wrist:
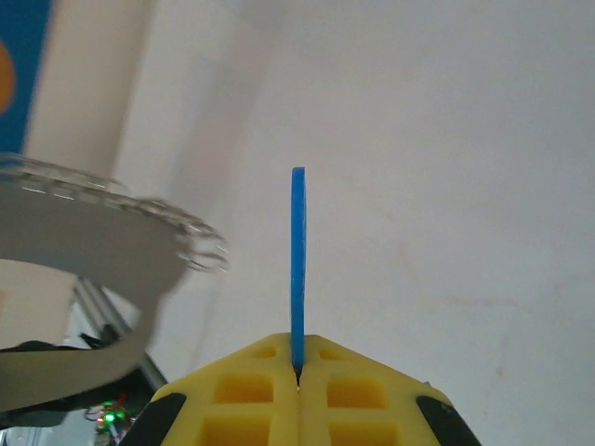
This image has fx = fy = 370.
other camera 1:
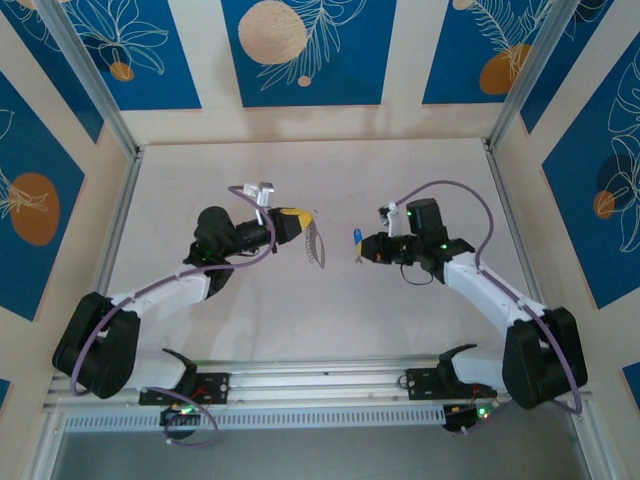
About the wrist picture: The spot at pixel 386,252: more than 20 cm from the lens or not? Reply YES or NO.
YES
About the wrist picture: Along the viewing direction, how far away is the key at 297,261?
7.7 cm
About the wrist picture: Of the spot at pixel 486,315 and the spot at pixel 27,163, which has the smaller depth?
the spot at pixel 486,315
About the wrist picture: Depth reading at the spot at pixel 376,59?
26.9 cm
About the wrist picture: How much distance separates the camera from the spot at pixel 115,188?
63.6 cm
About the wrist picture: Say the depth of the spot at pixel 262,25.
38.1 cm
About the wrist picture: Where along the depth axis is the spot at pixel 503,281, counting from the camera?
19.0 cm
